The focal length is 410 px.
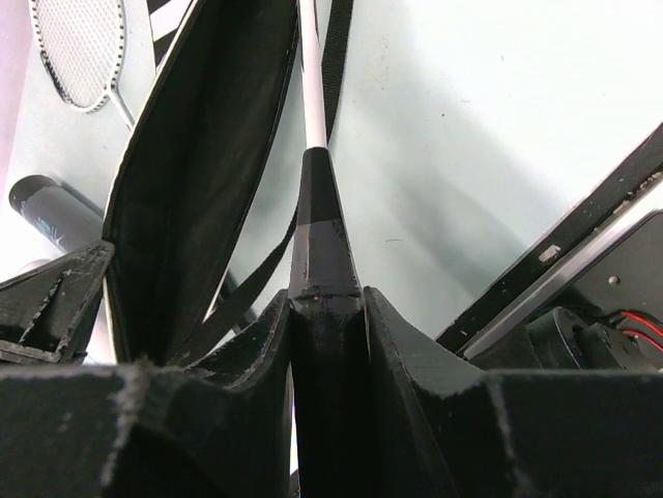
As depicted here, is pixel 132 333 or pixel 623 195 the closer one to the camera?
pixel 623 195

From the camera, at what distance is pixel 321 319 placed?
116 millimetres

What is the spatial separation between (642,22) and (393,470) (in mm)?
304

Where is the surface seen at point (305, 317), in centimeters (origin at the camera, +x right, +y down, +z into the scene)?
(-0.8, 2.1, 11.7)

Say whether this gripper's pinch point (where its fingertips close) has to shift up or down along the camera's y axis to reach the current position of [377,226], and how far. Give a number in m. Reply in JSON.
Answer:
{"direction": "up", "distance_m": 0.034}

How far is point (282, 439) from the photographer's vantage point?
9.0 cm

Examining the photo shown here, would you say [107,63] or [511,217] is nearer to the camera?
[511,217]

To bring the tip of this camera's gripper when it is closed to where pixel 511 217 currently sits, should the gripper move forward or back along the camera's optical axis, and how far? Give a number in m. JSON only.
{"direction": "forward", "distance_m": 0.148}

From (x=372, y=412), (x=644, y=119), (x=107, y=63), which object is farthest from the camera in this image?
(x=107, y=63)

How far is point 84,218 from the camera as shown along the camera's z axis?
20.92 inches

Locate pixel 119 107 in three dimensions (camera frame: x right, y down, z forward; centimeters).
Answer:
(-27.1, -17.6, 50.8)

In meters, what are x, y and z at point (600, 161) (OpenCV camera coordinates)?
(0.179, -0.056, 0.265)

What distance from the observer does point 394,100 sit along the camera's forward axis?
327 millimetres

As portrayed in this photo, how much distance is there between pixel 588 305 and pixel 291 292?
22.7cm

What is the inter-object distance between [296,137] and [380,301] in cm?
27.8

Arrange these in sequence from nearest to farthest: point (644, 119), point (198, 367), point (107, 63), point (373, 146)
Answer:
point (198, 367), point (644, 119), point (373, 146), point (107, 63)

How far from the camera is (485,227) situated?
12.07 inches

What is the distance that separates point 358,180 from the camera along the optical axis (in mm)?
352

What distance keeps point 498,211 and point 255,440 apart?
11.07 inches

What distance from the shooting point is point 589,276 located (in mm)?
260

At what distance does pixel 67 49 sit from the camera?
557 mm

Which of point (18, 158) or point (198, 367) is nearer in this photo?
point (198, 367)

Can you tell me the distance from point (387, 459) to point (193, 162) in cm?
31.0

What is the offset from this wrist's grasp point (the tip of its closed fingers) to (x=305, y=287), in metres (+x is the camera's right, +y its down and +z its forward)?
(-0.007, -0.004, -0.029)

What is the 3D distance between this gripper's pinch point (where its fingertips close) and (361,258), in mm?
213

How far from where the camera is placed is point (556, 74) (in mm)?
269

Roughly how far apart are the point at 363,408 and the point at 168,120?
0.281 meters
